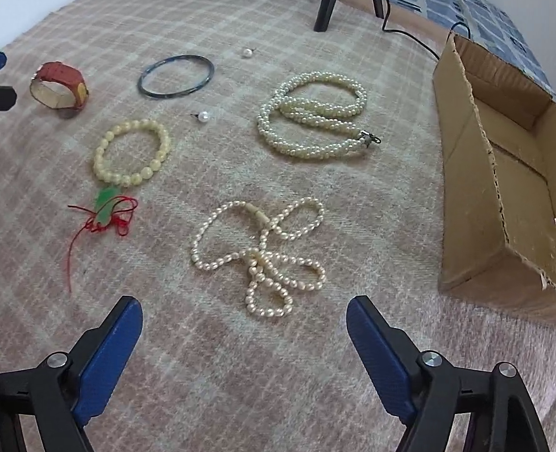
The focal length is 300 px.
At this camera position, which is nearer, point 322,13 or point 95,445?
point 95,445

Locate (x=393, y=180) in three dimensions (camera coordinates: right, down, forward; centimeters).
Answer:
(8.0, -3.1, 19.1)

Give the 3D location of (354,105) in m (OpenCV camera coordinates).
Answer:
(0.063, -0.095, 0.216)

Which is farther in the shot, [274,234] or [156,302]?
[274,234]

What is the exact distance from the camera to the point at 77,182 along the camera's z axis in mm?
169

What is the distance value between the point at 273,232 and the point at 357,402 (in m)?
0.10

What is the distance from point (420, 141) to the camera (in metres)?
0.21

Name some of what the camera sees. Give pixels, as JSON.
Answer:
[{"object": "empty cardboard box", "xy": [524, 187]}, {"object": "thin pearl necklace", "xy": [261, 255]}, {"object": "thick twisted pearl necklace", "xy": [315, 116]}]

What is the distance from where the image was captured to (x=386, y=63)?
0.27 m

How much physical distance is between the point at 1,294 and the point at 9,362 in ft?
0.16

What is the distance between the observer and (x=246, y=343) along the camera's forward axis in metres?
0.14

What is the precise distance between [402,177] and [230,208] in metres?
0.12

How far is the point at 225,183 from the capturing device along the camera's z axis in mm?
177

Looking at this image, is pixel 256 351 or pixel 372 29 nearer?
pixel 256 351

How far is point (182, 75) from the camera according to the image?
22.6 cm

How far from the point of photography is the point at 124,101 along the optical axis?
0.21 m

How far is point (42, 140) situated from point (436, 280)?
1.033 feet

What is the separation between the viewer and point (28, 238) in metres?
0.15
